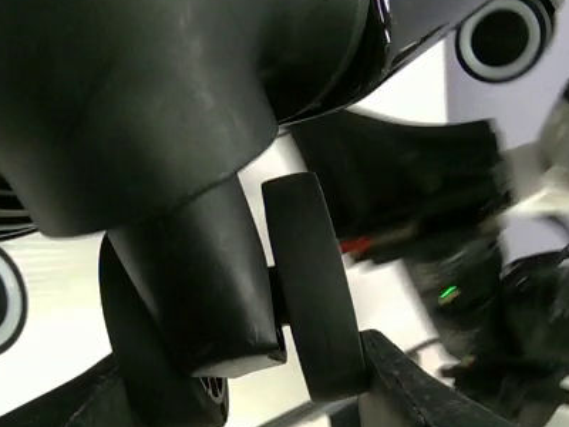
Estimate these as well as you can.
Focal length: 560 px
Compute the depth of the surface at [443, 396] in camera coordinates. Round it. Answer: Roughly 0.09 m from the viewpoint.
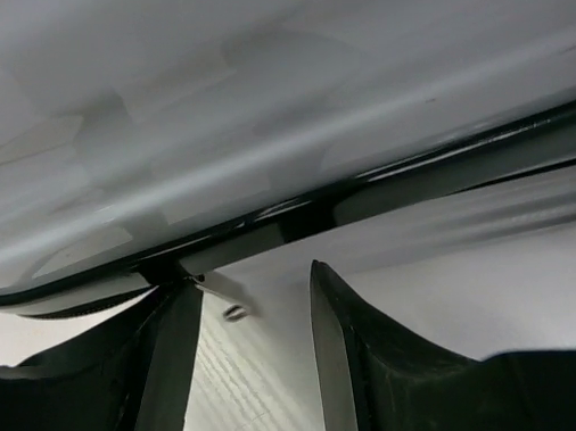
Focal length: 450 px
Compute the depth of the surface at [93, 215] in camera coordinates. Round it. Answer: Roughly 0.09 m from the viewpoint.
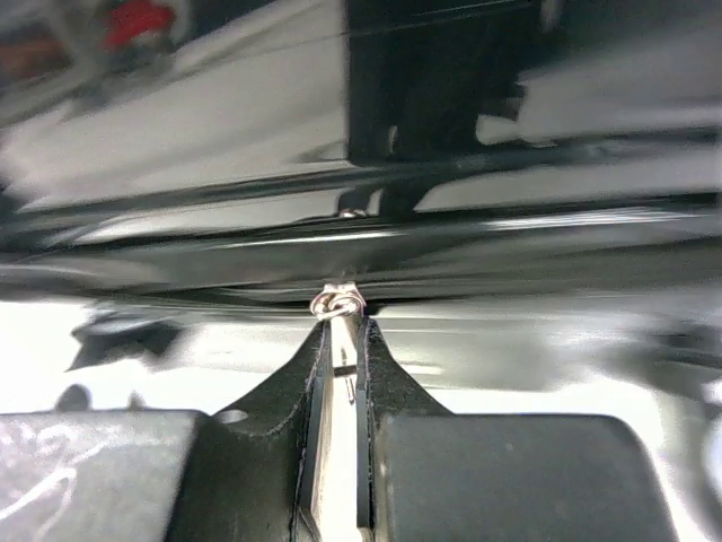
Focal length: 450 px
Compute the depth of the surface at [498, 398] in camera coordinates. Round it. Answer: Roughly 0.21 m from the viewpoint.
